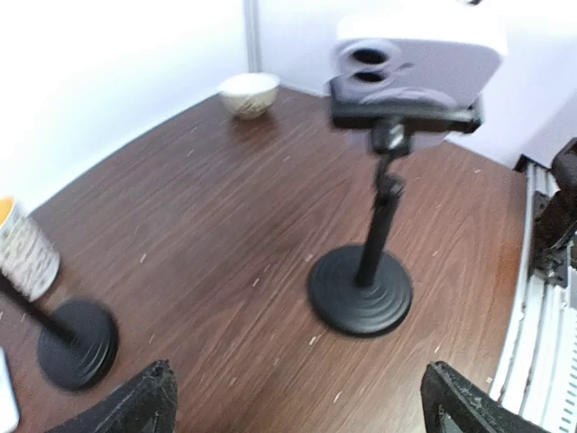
### Going by depth from the camera, is the phone located at (416,59) the nearer one relative to the spot at (242,385)? If it isn't there, say "missing".
Yes.

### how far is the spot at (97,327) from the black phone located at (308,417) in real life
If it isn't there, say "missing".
missing

### I'm trying to figure out how much farther back the spot at (532,181) is than the spot at (375,100). Any idea?
0.303 metres behind.

